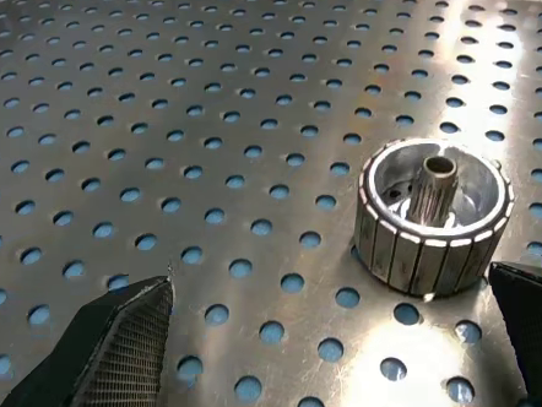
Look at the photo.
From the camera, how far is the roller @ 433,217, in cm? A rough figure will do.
Roughly 11 centimetres
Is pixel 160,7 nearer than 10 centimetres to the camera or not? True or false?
False
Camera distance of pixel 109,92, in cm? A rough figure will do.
Roughly 20 centimetres
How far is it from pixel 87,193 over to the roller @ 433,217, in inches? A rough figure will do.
Roughly 4 inches
